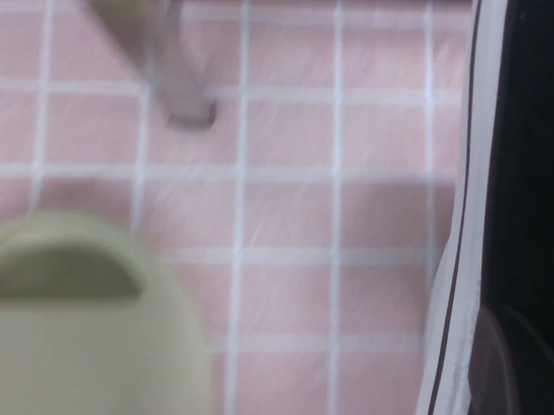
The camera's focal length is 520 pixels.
- viewer distance to the point at (418, 233): 272 mm
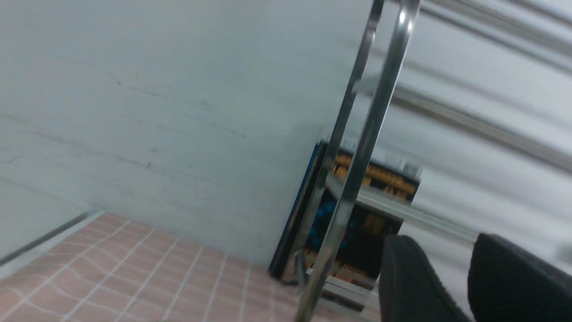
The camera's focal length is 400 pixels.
- viewer distance to the point at (11, 175): 806 mm
